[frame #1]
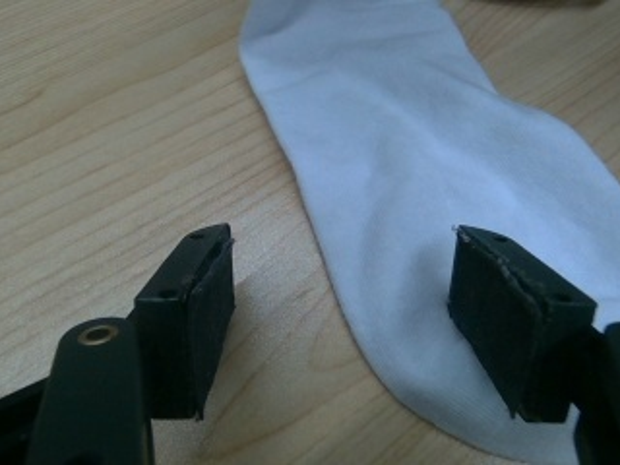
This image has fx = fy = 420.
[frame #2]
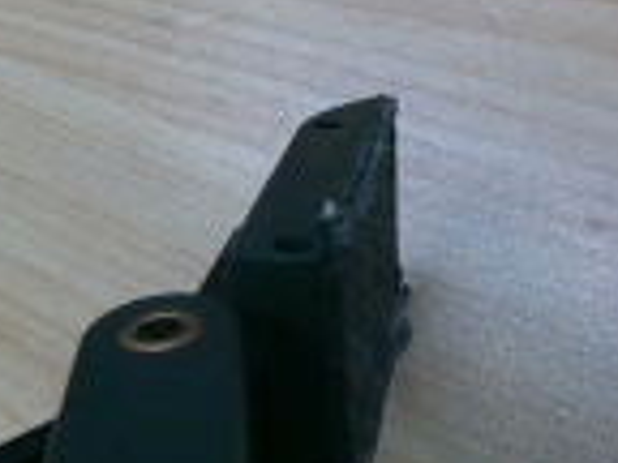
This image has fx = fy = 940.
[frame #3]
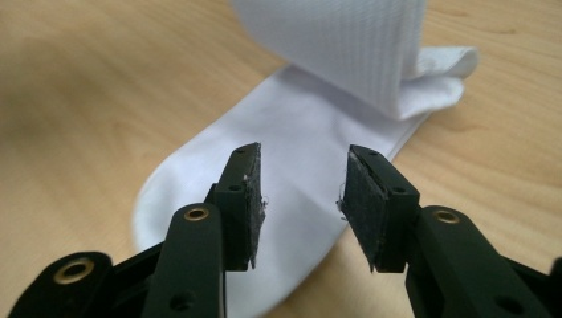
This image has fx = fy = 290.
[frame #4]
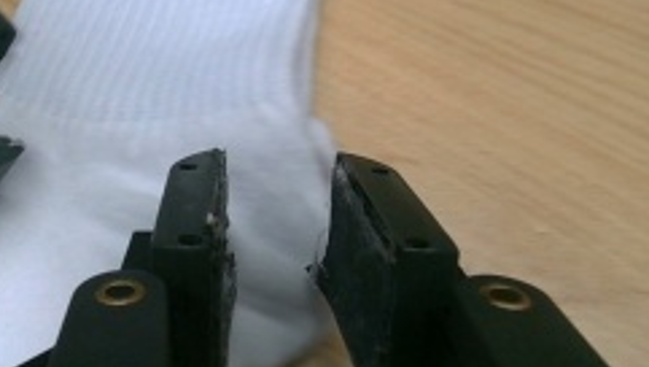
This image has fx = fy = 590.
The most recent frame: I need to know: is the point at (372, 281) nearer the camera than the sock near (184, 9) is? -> yes
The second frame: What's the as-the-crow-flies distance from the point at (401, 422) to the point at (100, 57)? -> roughly 68 mm
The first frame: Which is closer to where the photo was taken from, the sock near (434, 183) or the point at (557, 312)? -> The point at (557, 312).
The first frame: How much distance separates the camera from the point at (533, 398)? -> I'd say 69 mm.
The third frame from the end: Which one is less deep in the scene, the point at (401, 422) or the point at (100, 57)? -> the point at (401, 422)
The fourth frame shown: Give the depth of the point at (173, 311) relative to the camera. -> Maybe 71 mm.
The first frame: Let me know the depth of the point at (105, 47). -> It's 154 mm away.
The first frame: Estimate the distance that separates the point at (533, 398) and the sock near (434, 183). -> It comes to 68 mm.
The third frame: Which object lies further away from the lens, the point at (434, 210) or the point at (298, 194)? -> It's the point at (298, 194).
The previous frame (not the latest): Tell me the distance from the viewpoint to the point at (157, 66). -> That's 189 mm.
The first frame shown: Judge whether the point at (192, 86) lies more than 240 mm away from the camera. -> no
